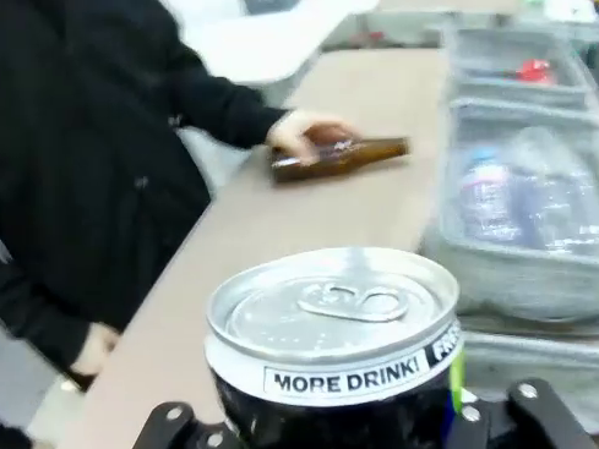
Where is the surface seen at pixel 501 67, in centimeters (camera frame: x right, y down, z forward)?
(39.9, -31.3, 78.0)

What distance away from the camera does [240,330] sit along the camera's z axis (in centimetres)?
9.7

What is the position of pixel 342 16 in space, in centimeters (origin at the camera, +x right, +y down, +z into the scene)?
(13.8, -65.2, 128.5)

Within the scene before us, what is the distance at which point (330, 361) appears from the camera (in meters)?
0.083

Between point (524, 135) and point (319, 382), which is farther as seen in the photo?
point (524, 135)

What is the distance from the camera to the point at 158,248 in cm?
63.3

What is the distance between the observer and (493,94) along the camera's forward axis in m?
0.571

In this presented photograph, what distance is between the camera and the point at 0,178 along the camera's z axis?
0.452 meters

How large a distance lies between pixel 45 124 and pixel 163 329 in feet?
0.940

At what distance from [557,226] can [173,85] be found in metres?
0.565

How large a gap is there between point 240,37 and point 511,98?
3.166 ft

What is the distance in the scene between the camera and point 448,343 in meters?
0.090

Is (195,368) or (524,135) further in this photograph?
(524,135)

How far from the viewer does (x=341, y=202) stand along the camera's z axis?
1.873 ft

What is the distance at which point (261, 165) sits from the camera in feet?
2.213

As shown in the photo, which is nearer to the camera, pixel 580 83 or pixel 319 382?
pixel 319 382

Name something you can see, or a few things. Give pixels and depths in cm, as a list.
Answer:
- black can (335,366): 8.2 cm

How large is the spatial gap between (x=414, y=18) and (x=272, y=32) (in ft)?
2.156
